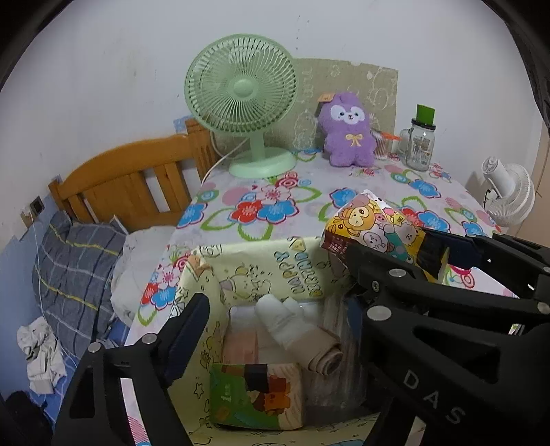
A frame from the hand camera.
d_depth(the surface at (427, 130), the surface at (204, 366))	26.1 centimeters
the surface at (337, 249) depth from viewpoint	12.2 centimeters
the surface at (181, 81) camera depth	44.0 centimeters
the surface at (348, 168) depth	48.5 centimeters
dist the surface at (273, 266) to the surface at (204, 366)	10.2 centimeters
the surface at (273, 266) depth (from camera)	17.8 centimeters
camera range to the surface at (271, 99)	33.1 centimeters
the surface at (427, 130) ↔ the surface at (271, 99) distance	41.4 centimeters
